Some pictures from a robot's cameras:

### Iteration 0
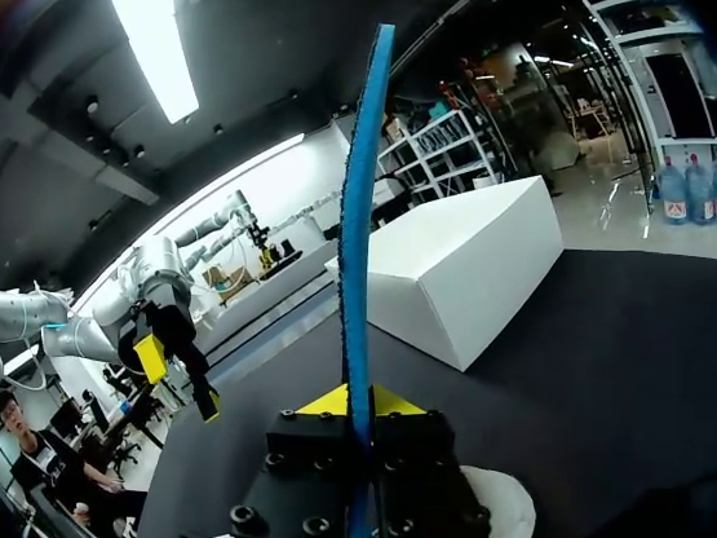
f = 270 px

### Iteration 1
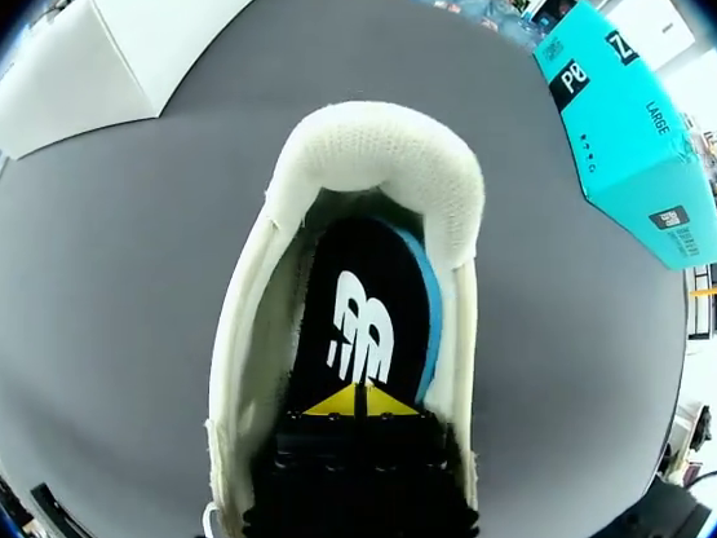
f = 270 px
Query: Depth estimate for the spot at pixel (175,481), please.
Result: 11 cm
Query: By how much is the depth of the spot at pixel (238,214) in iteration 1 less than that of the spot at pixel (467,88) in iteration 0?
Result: 233 cm
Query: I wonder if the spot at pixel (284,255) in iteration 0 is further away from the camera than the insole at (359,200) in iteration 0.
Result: yes
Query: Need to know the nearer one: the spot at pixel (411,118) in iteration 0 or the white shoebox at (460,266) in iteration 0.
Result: the white shoebox at (460,266) in iteration 0
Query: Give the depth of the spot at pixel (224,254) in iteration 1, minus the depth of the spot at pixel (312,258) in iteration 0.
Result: -193 cm
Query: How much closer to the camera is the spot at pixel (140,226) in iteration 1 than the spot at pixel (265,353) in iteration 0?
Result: 60 cm
